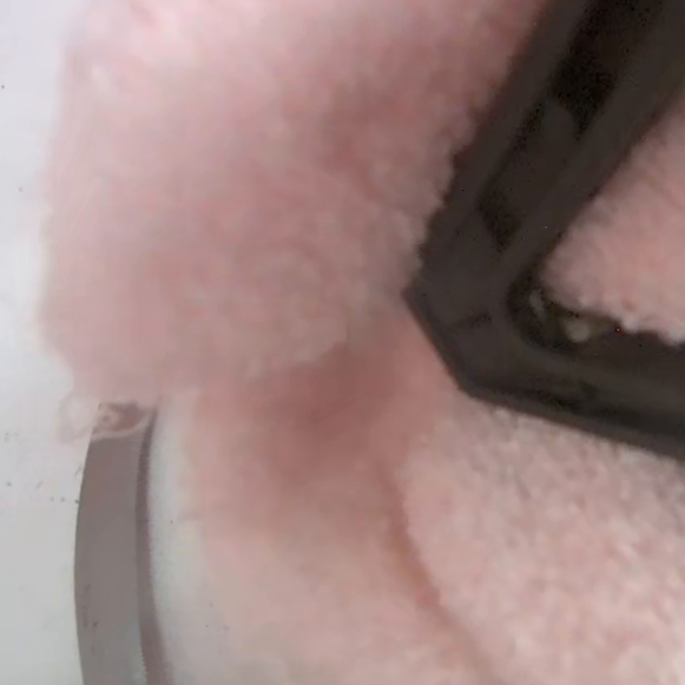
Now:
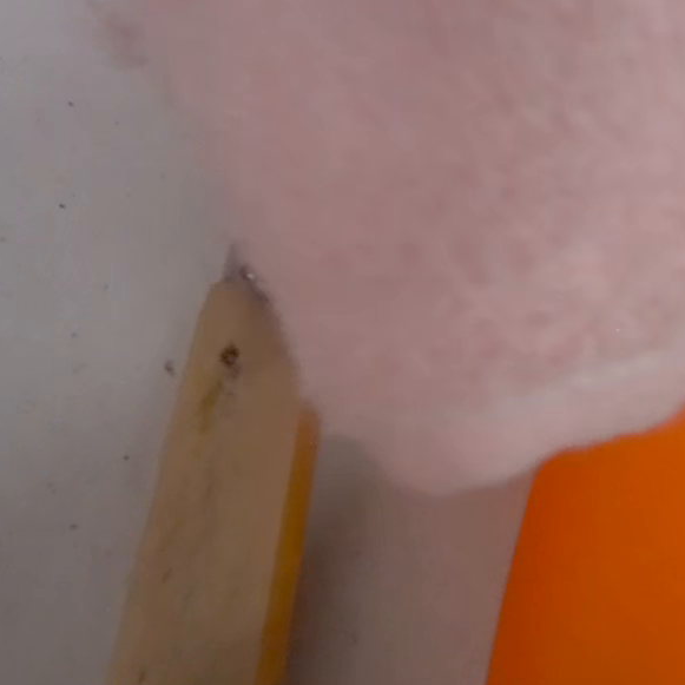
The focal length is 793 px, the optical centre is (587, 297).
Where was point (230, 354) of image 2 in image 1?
out of view
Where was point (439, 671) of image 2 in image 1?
out of view
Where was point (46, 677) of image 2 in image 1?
out of view
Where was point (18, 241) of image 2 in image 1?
out of view
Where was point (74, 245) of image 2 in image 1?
out of view
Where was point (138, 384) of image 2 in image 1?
out of view
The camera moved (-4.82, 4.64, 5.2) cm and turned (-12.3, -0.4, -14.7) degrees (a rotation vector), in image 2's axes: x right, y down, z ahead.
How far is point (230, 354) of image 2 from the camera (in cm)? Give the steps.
Same point in image 1: out of view, so can't triangulate
Depth by eye ≈ 11.8 cm
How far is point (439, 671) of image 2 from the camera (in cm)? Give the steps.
Same point in image 1: out of view, so can't triangulate
Depth by eye ≈ 12.6 cm
